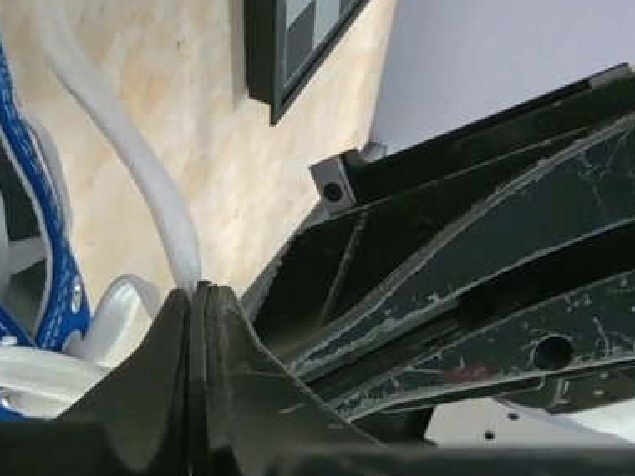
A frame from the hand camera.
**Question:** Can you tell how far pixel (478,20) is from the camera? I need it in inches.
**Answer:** Maybe 26.5 inches.

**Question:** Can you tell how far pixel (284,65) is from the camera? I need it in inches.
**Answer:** Maybe 14.7 inches.

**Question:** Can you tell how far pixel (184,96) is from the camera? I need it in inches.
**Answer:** Maybe 12.8 inches.

